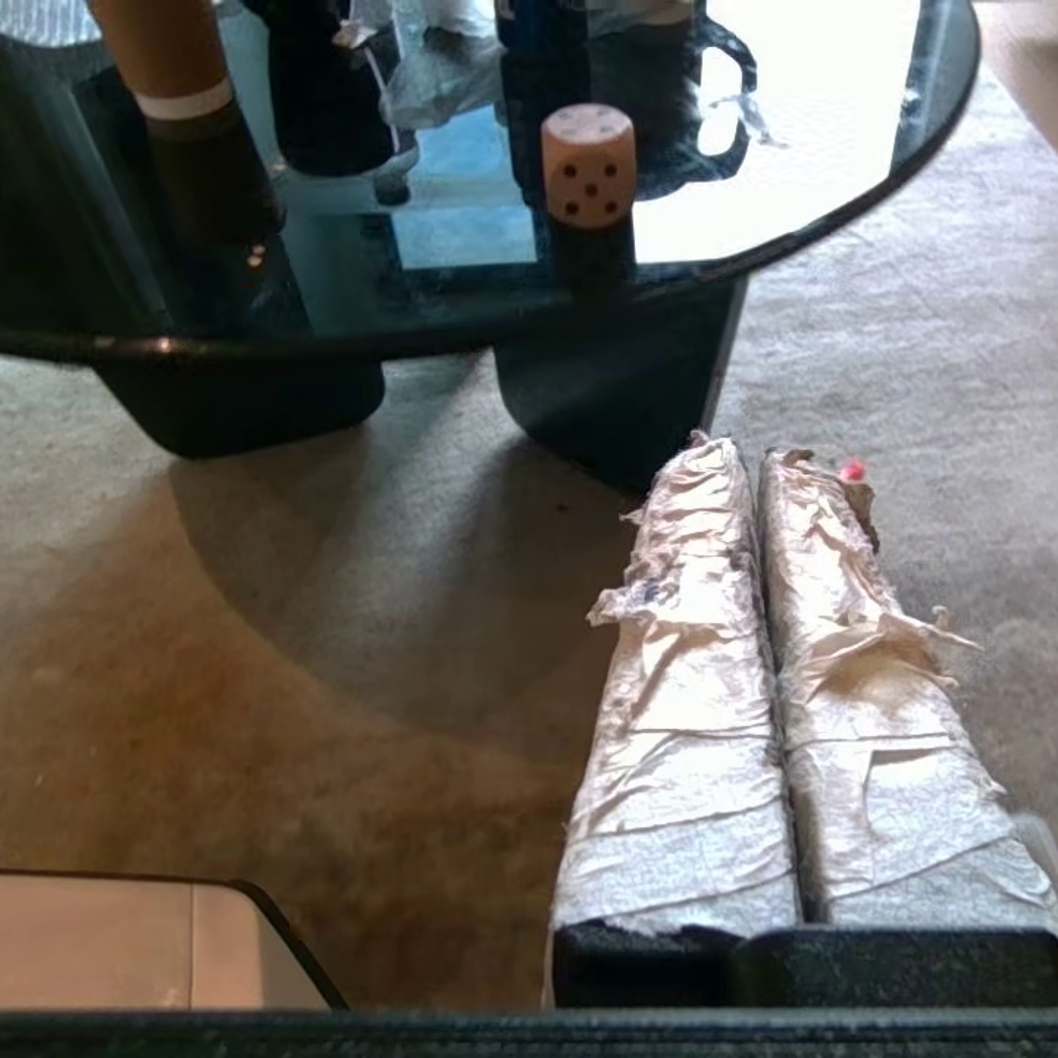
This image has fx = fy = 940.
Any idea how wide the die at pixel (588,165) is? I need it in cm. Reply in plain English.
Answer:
roughly 5.2 centimeters
